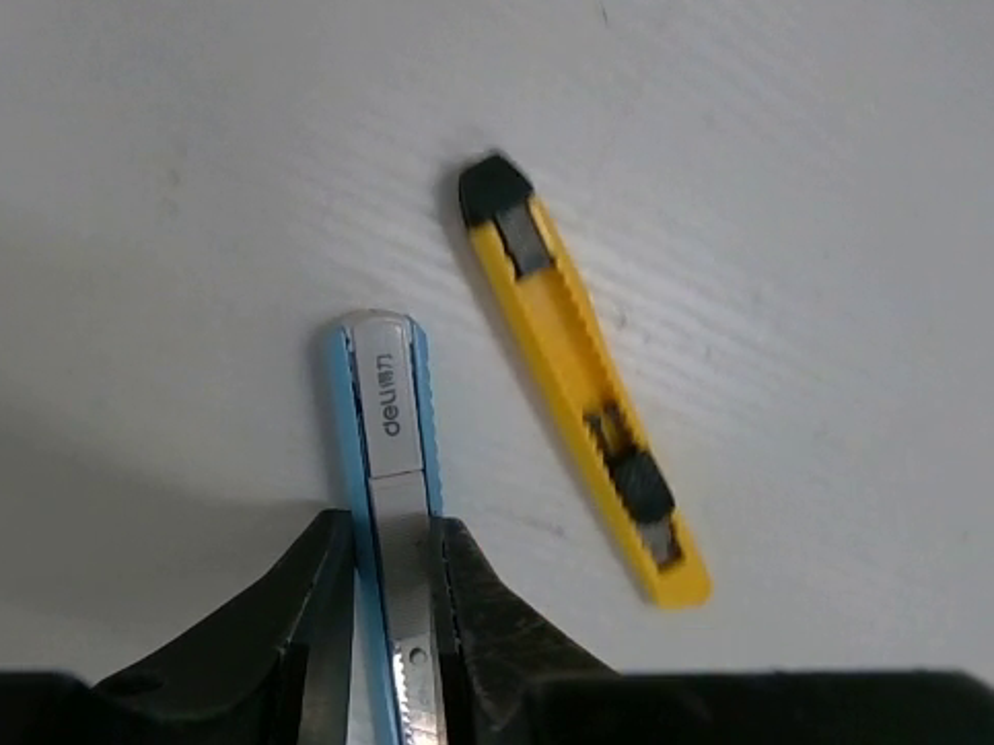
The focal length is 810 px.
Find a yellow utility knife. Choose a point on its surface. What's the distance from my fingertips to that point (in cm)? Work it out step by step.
Where the fingertips would meet: at (391, 531), depth ≈ 14.9 cm
Yellow utility knife: at (521, 252), depth ≈ 14.4 cm
Ahead = object depth − fingertip depth = 14.4 − 14.9 = -0.5 cm
Right of the fingertips ≈ 2.3 cm
Down from the fingertips ≈ -5.1 cm
Straight-line distance = √(ahead² + right² + down²) = √((-0.5)² + 2.3² + (-5.1)²) = 5.6 cm
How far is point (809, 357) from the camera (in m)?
0.173
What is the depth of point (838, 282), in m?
0.171
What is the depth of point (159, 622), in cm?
15.0
